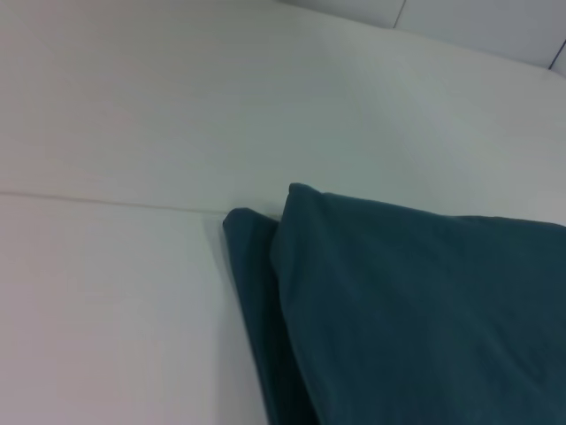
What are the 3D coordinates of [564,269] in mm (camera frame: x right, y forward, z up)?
(226, 429, -42)

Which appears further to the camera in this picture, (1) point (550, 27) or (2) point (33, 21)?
(1) point (550, 27)

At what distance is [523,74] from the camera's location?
3.217 ft

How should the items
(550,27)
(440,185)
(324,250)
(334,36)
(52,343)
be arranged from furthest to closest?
(550,27) → (334,36) → (440,185) → (324,250) → (52,343)

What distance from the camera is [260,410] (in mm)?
240

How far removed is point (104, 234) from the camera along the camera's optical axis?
30.0 centimetres

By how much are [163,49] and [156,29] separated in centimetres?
5.3

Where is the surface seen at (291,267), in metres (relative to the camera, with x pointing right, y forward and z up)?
(0.009, 0.322, -0.031)

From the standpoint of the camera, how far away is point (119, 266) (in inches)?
11.17

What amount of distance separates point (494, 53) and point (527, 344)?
0.854 m

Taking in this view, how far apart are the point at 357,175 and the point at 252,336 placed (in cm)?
22.2

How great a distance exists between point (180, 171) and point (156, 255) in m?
0.093

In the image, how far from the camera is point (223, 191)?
14.64 inches

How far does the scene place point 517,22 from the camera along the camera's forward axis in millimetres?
1021

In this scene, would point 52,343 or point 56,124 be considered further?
point 56,124

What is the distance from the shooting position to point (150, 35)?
1.857ft

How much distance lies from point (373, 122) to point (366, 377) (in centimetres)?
35.0

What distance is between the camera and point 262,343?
0.878ft

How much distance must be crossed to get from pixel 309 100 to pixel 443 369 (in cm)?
34.1

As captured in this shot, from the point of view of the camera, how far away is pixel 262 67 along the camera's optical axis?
595 millimetres

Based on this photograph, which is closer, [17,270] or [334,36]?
[17,270]

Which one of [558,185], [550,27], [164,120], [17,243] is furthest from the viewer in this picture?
[550,27]

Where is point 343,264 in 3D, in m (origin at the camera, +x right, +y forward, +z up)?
(0.042, 0.342, -0.031)
